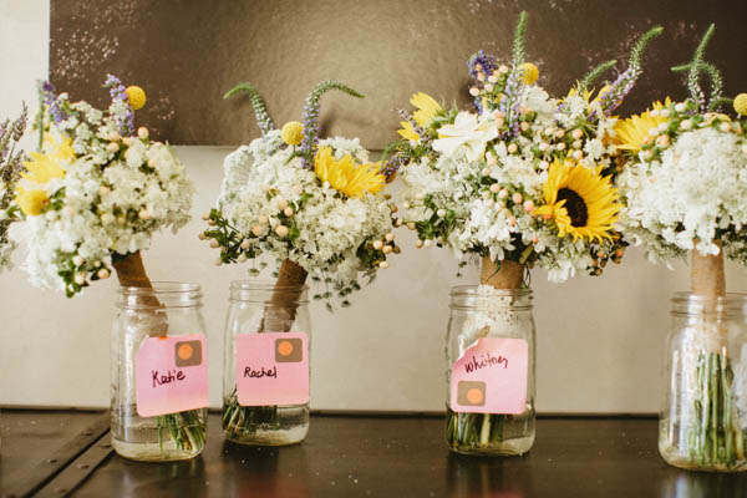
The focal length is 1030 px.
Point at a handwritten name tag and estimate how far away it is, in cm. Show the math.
Location: (491, 377)
Edge pixels: (453, 410), (527, 345)
Apparent size = √((527 - 453)² + (410 - 345)²) = 98 px
Physical size ≈ 9.5 cm
Distance = focal length × physical size / apparent size = 1030 × 9.5 / 98 = 99.8 cm
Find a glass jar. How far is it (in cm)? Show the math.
Location: (159, 372)
Edge pixels: (158, 461), (161, 283)
Apparent size = √((161 - 158)² + (461 - 283)²) = 178 px
Physical size ≈ 17.1 cm
Distance = focal length × physical size / apparent size = 1030 × 17.1 / 178 = 98.9 cm
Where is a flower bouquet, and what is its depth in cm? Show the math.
Location: (516, 188)
Edge pixels: (463, 450), (523, 13)
Apparent size = √((523 - 463)² + (450 - 13)²) = 441 px
Physical size ≈ 41.5 cm
Distance = focal length × physical size / apparent size = 1030 × 41.5 / 441 = 96.9 cm
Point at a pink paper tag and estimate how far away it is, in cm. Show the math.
Location: (172, 375)
Edge pixels: (148, 416), (194, 334)
Apparent size = √((194 - 148)² + (416 - 334)²) = 94 px
Physical size ≈ 8.9 cm
Distance = focal length × physical size / apparent size = 1030 × 8.9 / 94 = 97.5 cm
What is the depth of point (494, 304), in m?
1.01
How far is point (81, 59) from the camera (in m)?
1.16
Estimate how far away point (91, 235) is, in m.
0.90
